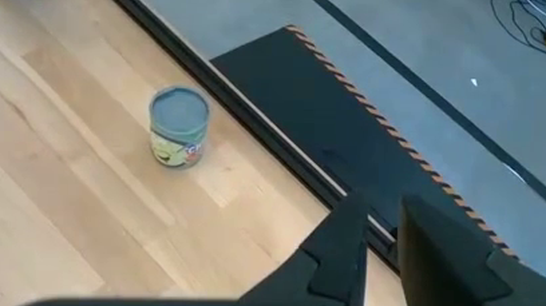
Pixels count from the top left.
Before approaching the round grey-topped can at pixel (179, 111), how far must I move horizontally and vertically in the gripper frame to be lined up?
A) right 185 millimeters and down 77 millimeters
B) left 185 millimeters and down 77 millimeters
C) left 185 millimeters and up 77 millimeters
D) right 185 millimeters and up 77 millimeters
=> B
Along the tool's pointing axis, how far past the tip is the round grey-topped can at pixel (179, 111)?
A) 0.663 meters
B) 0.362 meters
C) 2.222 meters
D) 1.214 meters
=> B
